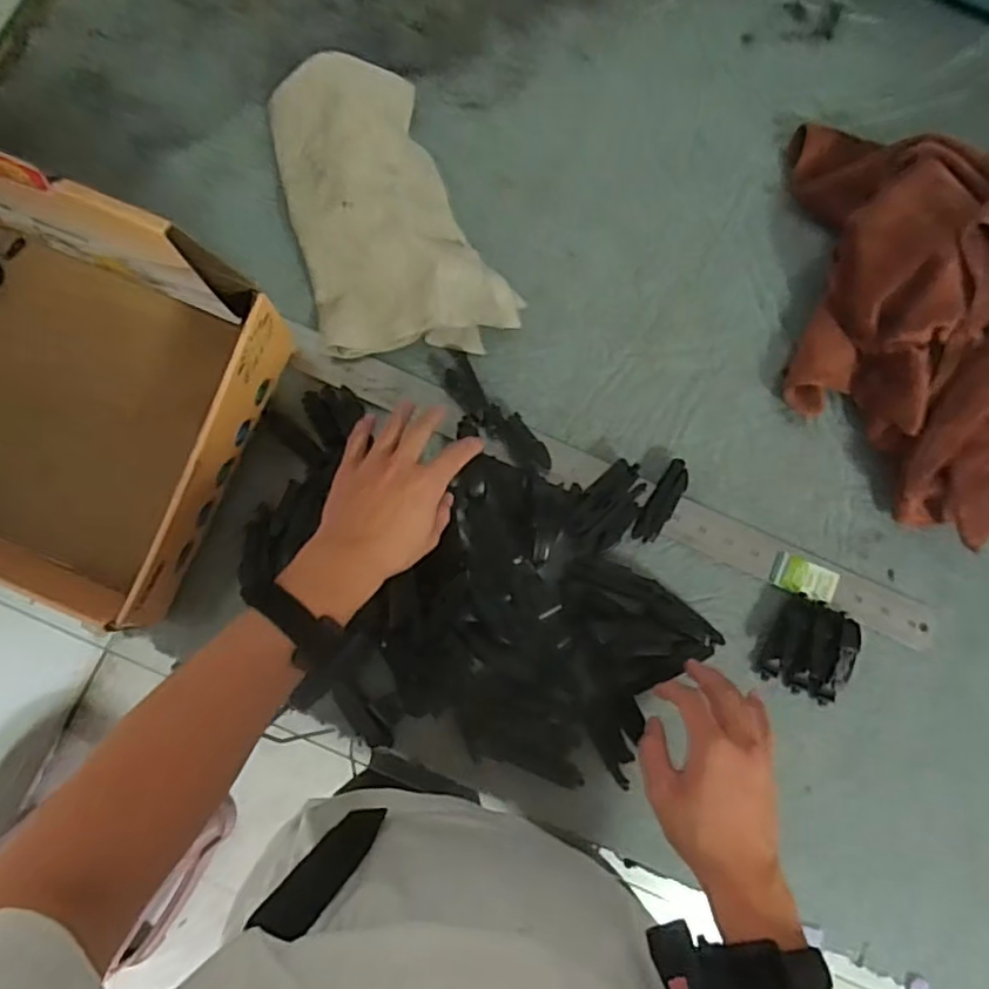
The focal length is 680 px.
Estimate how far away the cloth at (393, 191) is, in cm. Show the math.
Edge pixels: (321, 51), (476, 355)
True size ~ 31.5 cm
Size in pixels = sqrt((476 - 321)**2 + (355 - 51)**2) = 341 px
Distance from the camera = focal length * true size / size in pixels = 680 * 31.5 / 341 = 62.8 cm
